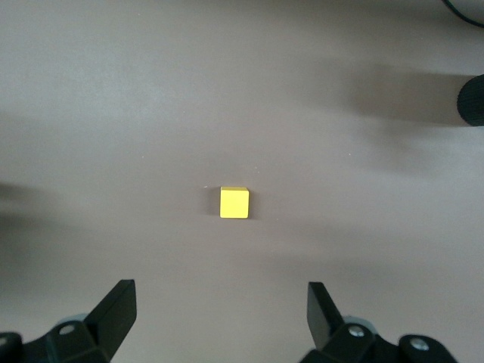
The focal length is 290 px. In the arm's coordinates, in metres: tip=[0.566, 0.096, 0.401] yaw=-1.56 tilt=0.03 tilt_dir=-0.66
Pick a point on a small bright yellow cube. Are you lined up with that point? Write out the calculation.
Small bright yellow cube: at (234, 197)
Where the gripper would land: (232, 198)
Offset right in the image ≈ 0.005 m
Offset up in the image ≈ 0.001 m
Image right, in the arm's axes = (cos(yaw), sin(yaw)) = (cos(-1.56), sin(-1.56)) = (0.011, -1.000)
Image up, in the arm's axes = (-sin(yaw), cos(yaw)) = (1.000, 0.011)
Move = offset right * image right + offset up * image up = 0.005 * (0.011, -1.000) + 0.001 * (1.000, 0.011) = (0.001, -0.005) m
Target = tip + move = (0.566, 0.096) + (0.001, -0.005) = (0.567, 0.091) m
Distance to move = sqrt(0.001^2 + (-0.005)^2) = 0.005 m
Lined up (within 0.02 m)? 0.005 < 0.02, so yes
